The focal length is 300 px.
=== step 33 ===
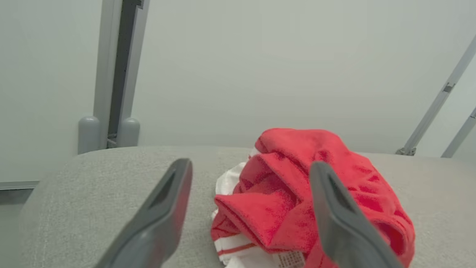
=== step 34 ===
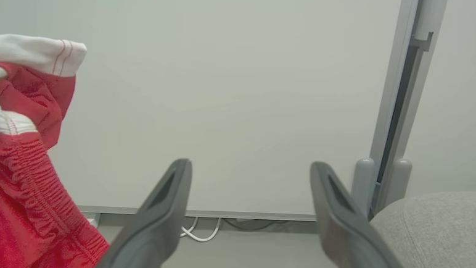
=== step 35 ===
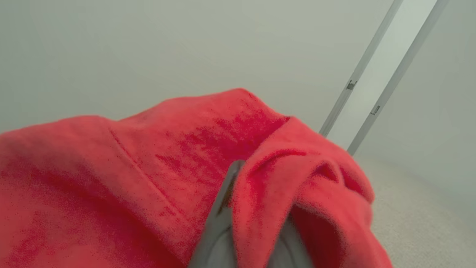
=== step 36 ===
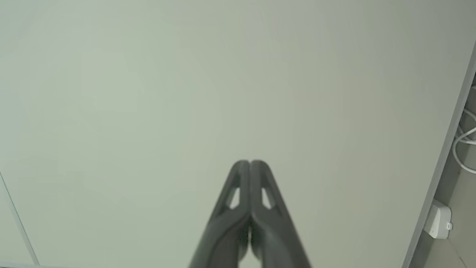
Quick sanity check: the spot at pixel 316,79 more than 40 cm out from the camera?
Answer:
Yes.
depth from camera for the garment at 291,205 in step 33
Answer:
About 21.6 cm.
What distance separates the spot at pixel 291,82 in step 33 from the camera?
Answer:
About 80.0 cm.
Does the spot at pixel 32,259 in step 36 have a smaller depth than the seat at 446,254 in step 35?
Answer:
No.
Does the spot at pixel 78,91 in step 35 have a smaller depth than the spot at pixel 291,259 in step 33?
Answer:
No.
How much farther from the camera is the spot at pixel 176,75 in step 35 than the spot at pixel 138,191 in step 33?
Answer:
35.3 cm.
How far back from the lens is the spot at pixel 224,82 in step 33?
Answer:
About 72.0 cm.
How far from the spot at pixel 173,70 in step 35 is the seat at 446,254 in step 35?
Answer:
About 59.4 cm.
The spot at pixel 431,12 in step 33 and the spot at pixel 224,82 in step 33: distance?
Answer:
About 65.8 cm.
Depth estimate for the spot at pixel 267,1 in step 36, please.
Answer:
About 61.1 cm.
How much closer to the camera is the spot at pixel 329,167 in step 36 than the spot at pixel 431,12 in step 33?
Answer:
11.5 cm.
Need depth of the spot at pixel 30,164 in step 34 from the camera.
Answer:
About 16.8 cm.
